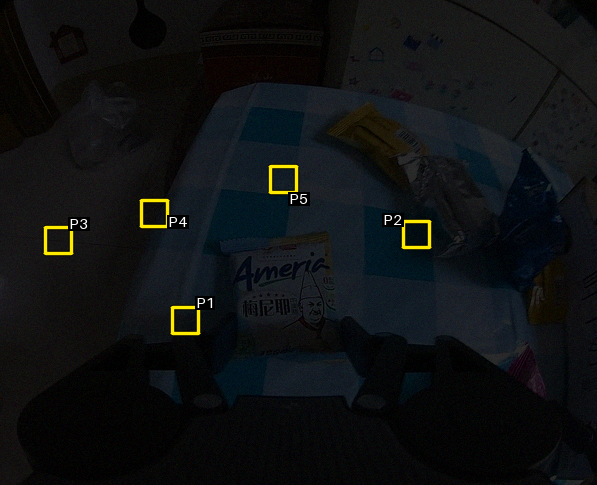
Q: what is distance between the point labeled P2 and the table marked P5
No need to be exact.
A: approximately 11 centimeters
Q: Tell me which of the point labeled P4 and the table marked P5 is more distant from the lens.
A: the point labeled P4
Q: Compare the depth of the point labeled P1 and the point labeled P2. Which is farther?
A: the point labeled P2
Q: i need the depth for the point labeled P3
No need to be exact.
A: approximately 47 centimeters
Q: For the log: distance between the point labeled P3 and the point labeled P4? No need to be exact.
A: approximately 27 centimeters
